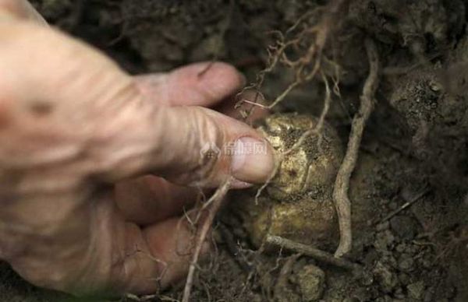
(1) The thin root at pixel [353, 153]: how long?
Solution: about 0.063 m
